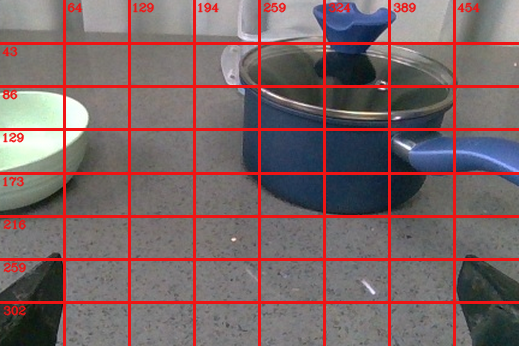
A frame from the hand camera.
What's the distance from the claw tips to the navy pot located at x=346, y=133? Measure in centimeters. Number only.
24.4

